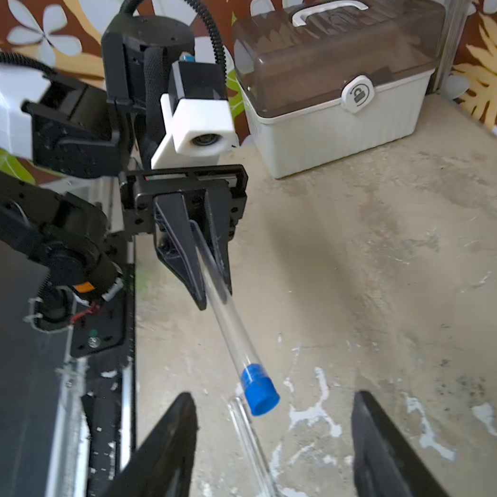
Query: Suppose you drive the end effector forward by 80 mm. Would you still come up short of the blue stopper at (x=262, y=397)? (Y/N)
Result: N.
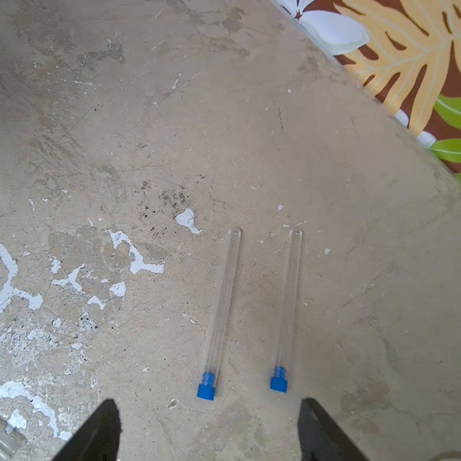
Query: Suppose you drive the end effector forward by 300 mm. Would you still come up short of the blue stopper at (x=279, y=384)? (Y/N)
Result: N.
